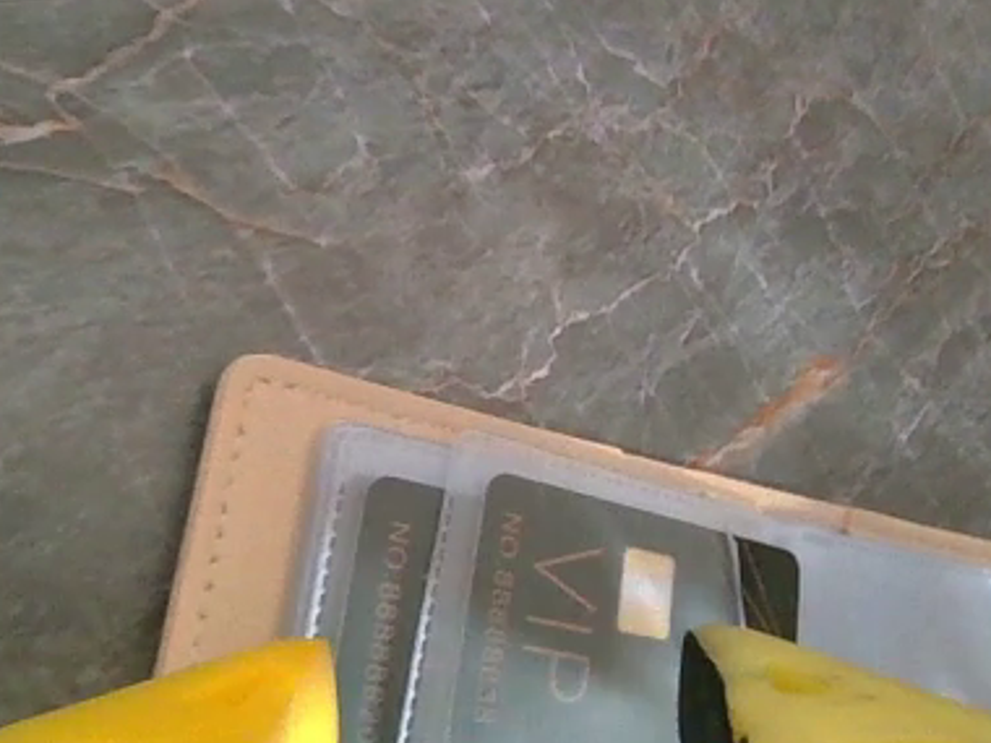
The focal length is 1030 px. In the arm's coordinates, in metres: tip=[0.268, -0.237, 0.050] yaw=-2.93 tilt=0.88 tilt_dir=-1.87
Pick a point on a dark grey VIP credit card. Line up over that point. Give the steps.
Dark grey VIP credit card: at (569, 629)
Where the gripper would land: (367, 668)
Gap right in the image ≈ 0.027 m
Gap up in the image ≈ 0.005 m
Image right, in the arm's axes = (cos(yaw), sin(yaw)) = (cos(-2.93), sin(-2.93)) = (-0.978, -0.210)
Image up, in the arm's axes = (-sin(yaw), cos(yaw)) = (0.210, -0.978)
Move = gap right × image right + gap up × image up = 0.027 × (-0.978, -0.210) + 0.005 × (0.210, -0.978) = (-0.025, -0.011) m
Target = tip + move = (0.268, -0.237) + (-0.025, -0.011) = (0.243, -0.248) m
Distance to move = √((-0.025)² + (-0.011)²) = 0.027 m
Lined up before the move (within 0.02 m)? 0.027 ≥ 0.02, so no
